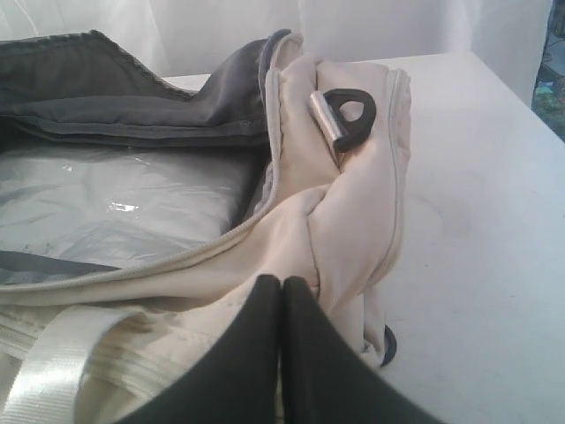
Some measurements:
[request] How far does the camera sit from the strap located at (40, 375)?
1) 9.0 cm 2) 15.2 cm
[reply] 2) 15.2 cm
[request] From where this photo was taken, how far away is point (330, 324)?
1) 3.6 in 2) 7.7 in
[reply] 1) 3.6 in
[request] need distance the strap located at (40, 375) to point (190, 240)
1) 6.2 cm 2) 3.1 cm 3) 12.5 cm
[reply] 3) 12.5 cm
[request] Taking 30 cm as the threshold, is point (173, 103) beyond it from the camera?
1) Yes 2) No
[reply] 1) Yes
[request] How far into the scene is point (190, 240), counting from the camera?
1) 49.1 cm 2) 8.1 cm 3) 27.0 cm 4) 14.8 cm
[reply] 3) 27.0 cm
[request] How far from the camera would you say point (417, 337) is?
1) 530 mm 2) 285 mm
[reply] 2) 285 mm
